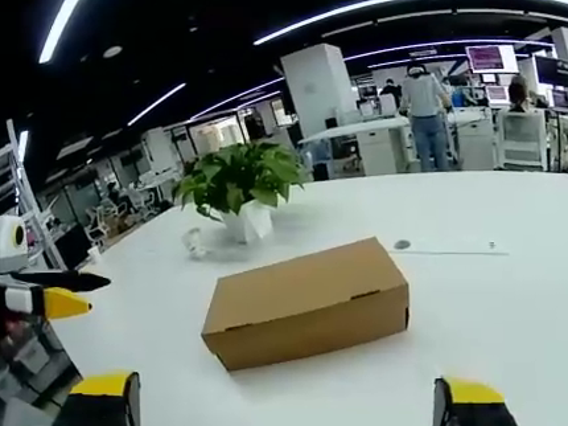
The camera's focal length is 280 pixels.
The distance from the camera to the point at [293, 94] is 5.3 meters.
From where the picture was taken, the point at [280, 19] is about 3.4 meters away.
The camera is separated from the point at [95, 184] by 5.4 meters.
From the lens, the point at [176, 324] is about 0.5 meters away.
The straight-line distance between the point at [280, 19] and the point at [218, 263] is 4.0 meters.
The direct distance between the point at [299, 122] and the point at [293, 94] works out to 0.6 meters.
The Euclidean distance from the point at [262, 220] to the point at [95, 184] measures 6.3 meters.
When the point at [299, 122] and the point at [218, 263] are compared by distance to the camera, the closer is the point at [218, 263].
